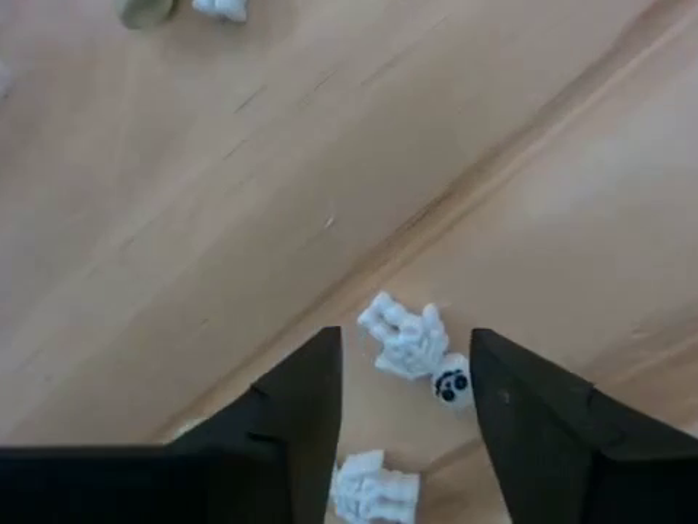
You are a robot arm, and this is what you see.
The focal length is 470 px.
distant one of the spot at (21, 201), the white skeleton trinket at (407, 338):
the spot at (21, 201)
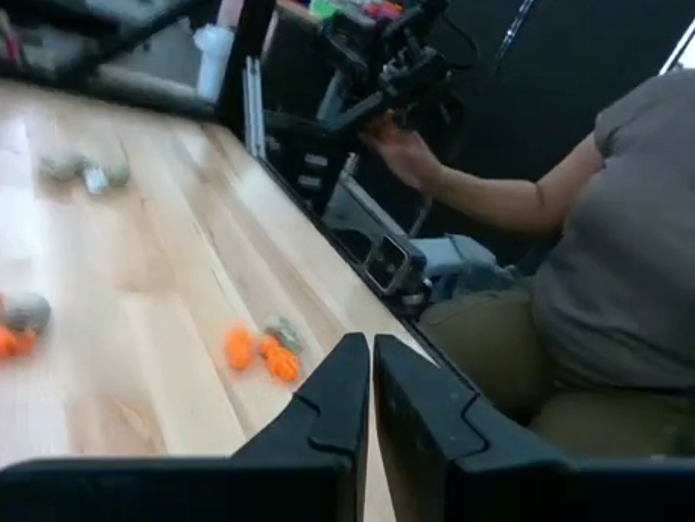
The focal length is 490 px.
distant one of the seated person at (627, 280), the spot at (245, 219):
the seated person at (627, 280)
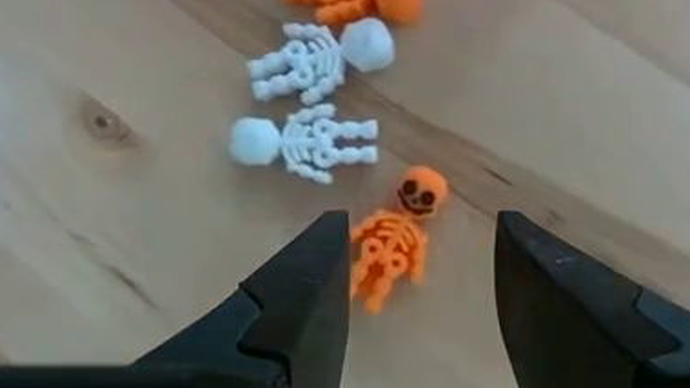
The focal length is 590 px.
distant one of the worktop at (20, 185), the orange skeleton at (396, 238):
the worktop
